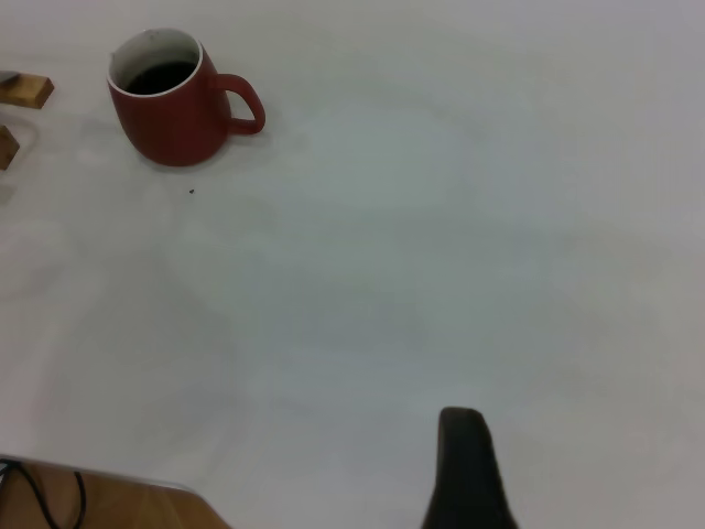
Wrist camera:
The range offset of point x=502, y=202 beyond point x=288, y=405 is 84 mm.
As for point x=316, y=39 and the red cup seen at x=171, y=116, the farther away is point x=316, y=39.
The z-distance from the camera to point x=171, y=299 is 540 mm.
The image puts point x=122, y=269 at a depth of 555 mm.
Along the camera's viewing axis, point x=669, y=487 is 454 mm out.
